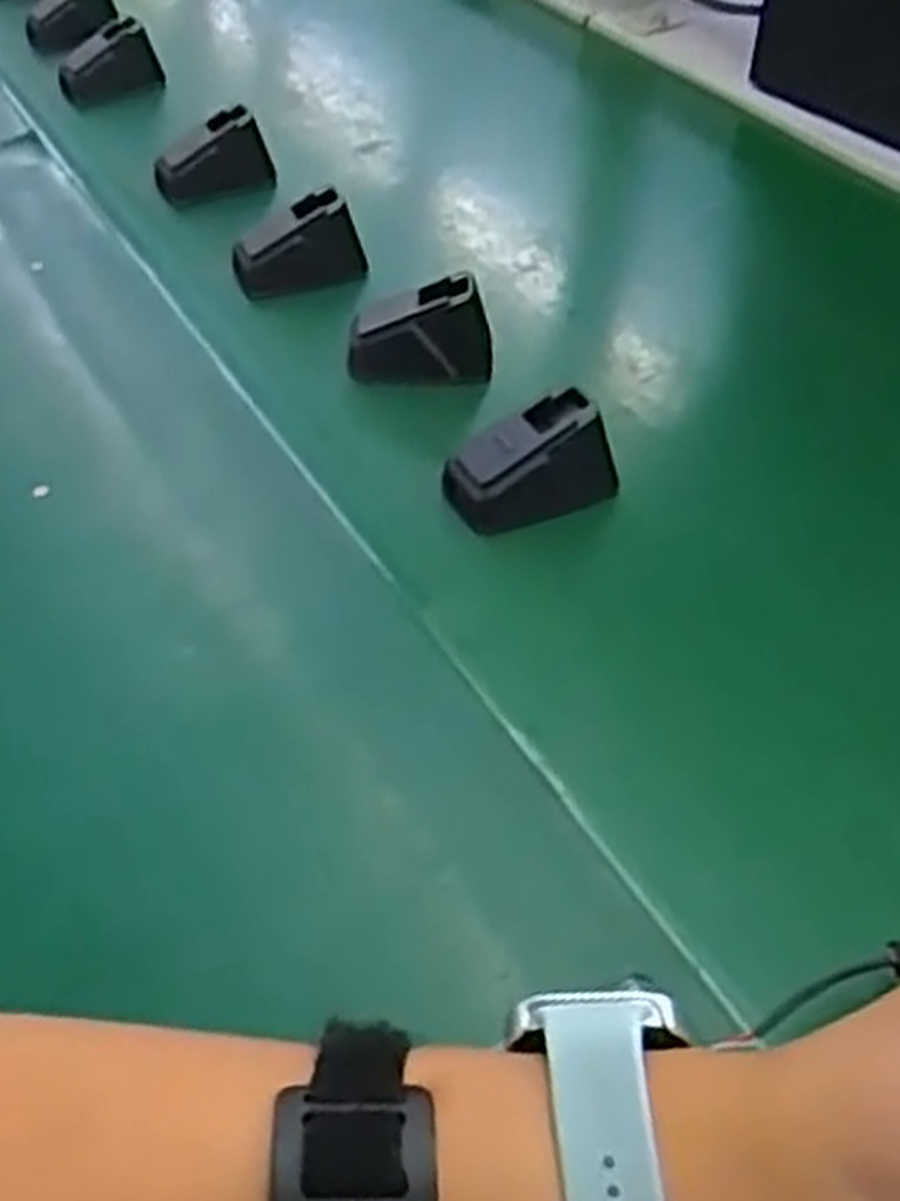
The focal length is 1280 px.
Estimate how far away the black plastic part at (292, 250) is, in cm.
66.4
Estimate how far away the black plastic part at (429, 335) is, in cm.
59.9
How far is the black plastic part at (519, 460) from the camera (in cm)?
52.0
